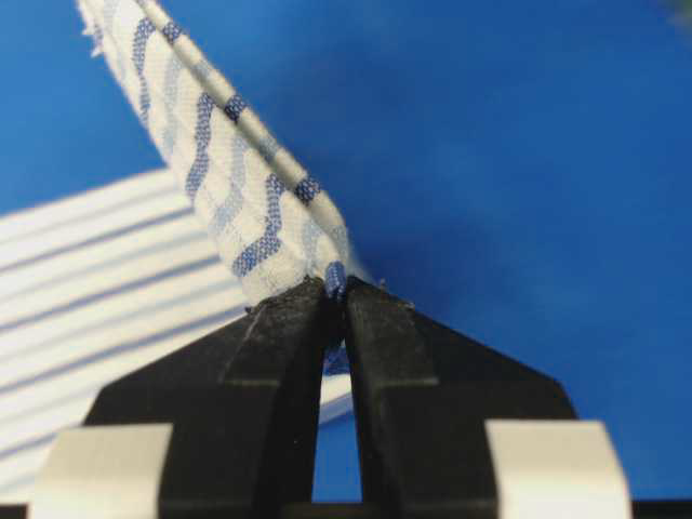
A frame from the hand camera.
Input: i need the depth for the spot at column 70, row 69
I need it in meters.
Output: 0.363 m
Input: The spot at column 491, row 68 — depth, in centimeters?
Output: 35.6 cm
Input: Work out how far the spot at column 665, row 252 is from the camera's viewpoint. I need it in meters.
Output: 0.317 m
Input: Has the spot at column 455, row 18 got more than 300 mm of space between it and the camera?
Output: Yep
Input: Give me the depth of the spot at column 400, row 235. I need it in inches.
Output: 12.7 in
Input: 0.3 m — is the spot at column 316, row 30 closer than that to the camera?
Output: Nope
